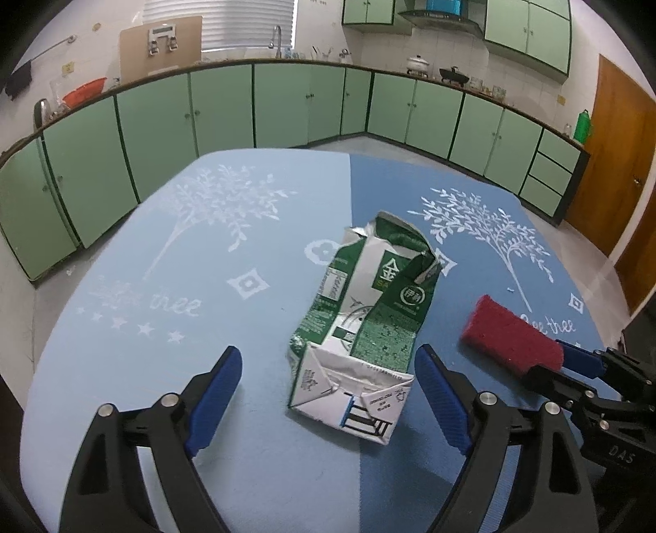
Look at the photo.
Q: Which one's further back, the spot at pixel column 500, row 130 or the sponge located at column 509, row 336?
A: spot at pixel column 500, row 130
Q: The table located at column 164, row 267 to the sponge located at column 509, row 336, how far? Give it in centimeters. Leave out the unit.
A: 27.3
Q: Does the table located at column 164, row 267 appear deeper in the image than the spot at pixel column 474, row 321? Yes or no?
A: Yes
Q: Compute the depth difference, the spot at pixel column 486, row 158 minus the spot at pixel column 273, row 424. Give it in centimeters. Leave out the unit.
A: 153.7
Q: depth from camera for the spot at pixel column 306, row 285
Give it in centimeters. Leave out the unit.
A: 18.1
